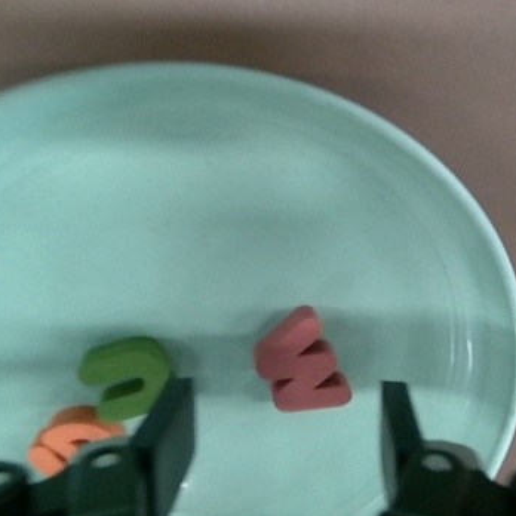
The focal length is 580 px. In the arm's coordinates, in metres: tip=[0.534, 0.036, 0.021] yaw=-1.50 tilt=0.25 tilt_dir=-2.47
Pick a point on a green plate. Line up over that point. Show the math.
Green plate: at (174, 203)
Spot straight below the gripper: (286, 379)
Gap right in the image ≈ -0.029 m
Gap up in the image ≈ 0.057 m
Image right, in the arm's axes = (cos(yaw), sin(yaw)) = (cos(-1.50), sin(-1.50)) = (0.071, -0.997)
Image up, in the arm's axes = (-sin(yaw), cos(yaw)) = (0.997, 0.071)
Move = gap right × image right + gap up × image up = -0.029 × (0.071, -0.997) + 0.057 × (0.997, 0.071) = (0.055, 0.033) m
New position = tip + move = (0.534, 0.036) + (0.055, 0.033) = (0.589, 0.069) m
Distance to move = √(0.055² + 0.033²) = 0.064 m
Lined up already (within 0.02 m)? 0.064 ≥ 0.02, so no
